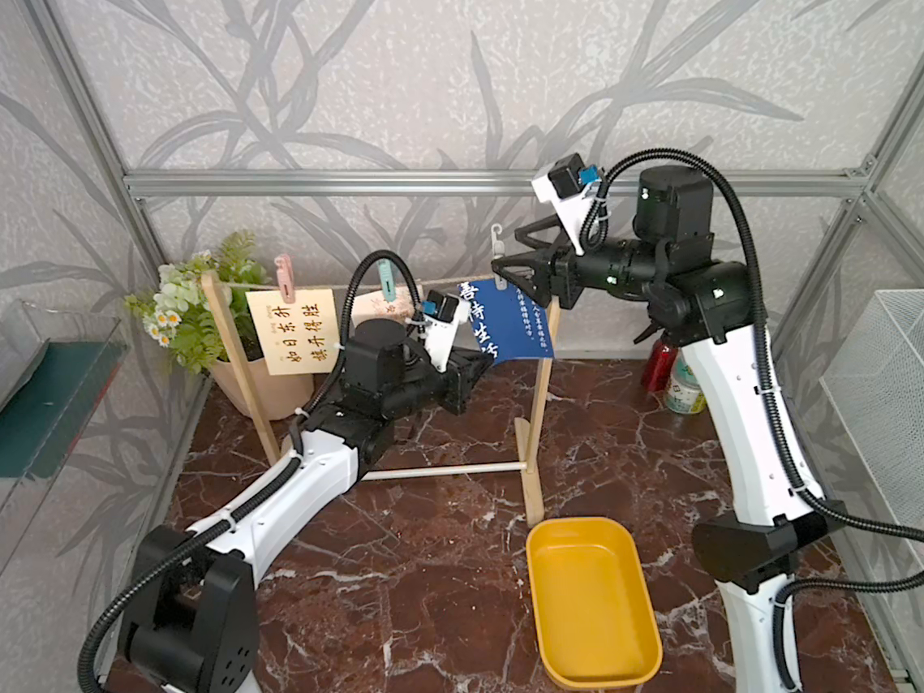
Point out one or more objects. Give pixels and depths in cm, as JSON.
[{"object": "yellow plastic tray", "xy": [590, 562], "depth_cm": 94.5}]
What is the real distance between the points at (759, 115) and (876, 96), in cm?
16.0
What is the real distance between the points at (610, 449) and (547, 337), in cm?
38.6
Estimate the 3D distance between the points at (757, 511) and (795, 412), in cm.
77.7
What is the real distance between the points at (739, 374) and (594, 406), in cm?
62.0
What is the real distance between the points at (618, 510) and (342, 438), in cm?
56.9
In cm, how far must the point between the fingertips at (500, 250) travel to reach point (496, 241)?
1.2
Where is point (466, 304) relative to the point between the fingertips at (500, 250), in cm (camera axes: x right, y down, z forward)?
-4.0, 5.9, 2.6
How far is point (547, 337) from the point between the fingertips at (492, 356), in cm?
8.2
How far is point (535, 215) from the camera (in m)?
1.032
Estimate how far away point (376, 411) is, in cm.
66.1
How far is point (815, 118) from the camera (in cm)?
90.7
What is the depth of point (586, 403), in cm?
115.6
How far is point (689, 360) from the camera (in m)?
0.562
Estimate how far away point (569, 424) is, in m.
1.124
